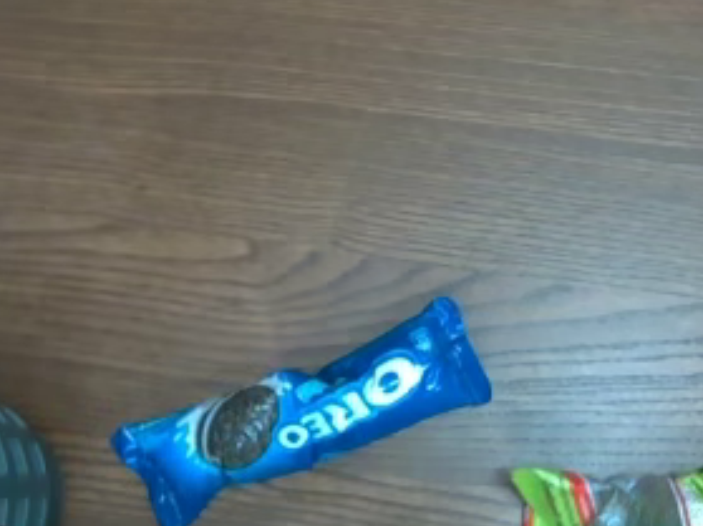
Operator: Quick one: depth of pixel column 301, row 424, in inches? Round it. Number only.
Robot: 17
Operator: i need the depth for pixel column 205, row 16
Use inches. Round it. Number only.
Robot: 20
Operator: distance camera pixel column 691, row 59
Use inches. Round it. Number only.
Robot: 19
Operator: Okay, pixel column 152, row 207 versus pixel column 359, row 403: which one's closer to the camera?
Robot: pixel column 359, row 403
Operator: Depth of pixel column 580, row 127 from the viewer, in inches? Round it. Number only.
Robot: 19
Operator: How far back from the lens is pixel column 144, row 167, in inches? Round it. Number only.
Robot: 20
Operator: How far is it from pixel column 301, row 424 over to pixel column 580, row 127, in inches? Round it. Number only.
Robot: 9
